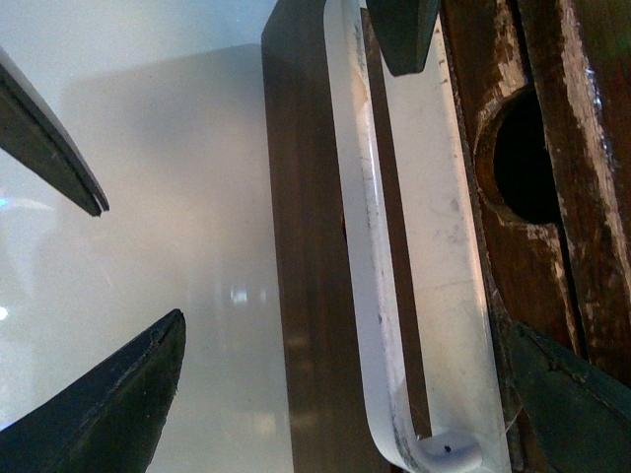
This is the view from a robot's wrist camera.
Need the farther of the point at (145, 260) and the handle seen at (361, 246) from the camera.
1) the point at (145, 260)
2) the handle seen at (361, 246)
1)
